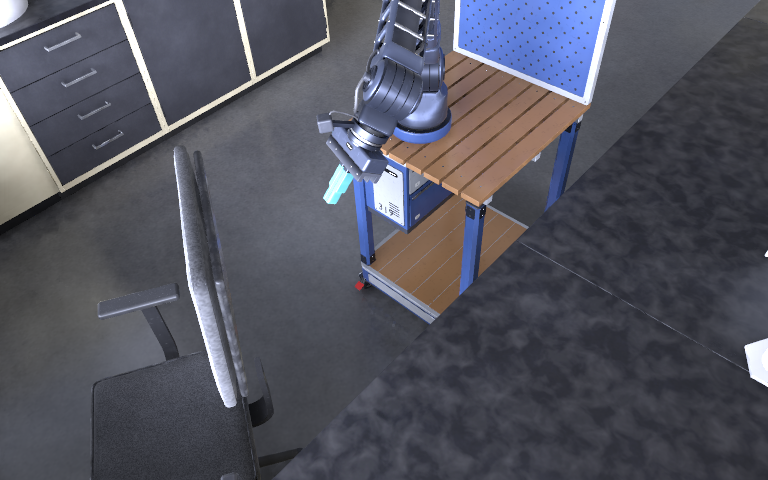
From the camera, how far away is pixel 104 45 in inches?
109.24

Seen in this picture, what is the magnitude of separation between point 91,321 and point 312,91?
1.807m

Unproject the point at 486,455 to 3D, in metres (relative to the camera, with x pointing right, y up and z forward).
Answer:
(0.199, -0.419, 1.202)

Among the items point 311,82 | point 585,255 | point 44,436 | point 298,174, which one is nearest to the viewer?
point 585,255

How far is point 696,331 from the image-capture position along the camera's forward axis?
54.11 inches

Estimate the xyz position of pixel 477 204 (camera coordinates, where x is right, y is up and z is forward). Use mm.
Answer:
(266, 101, 1759)

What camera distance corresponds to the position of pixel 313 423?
2.214 meters

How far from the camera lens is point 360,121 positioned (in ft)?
3.319

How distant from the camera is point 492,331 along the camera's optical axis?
54.99 inches

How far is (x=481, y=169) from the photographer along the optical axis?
6.043 feet

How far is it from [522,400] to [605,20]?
46.30 inches

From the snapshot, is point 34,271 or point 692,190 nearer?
point 692,190

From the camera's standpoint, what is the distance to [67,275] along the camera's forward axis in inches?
107.96

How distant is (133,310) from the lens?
69.52 inches

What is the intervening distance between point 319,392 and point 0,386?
123.4 cm

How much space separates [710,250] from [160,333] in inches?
61.61

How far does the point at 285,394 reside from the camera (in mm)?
2298

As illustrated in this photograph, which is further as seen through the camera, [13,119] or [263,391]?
[13,119]

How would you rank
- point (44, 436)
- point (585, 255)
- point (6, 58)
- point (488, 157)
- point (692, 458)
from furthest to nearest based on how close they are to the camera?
point (6, 58) > point (44, 436) > point (488, 157) > point (585, 255) > point (692, 458)

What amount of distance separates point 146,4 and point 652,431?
8.880ft

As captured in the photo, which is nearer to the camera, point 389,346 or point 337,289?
point 389,346

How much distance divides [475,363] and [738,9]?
3921 mm

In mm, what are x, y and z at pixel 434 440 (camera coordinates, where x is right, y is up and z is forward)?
(100, -398, 1228)
